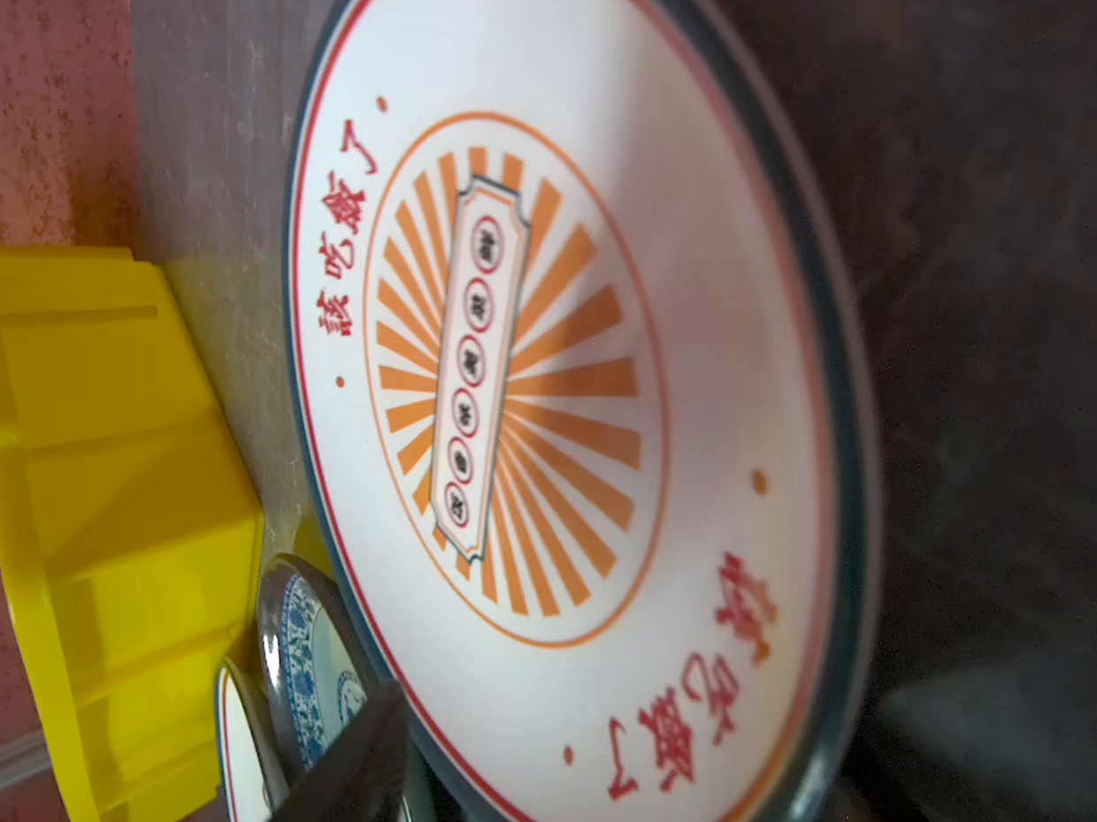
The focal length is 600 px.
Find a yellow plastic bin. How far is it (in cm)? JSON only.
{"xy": [119, 487], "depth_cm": 28.0}
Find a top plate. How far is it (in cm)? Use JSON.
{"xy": [579, 373], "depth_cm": 10.8}
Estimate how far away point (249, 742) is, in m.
0.39
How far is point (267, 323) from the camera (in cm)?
25.8
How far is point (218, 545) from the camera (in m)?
0.30
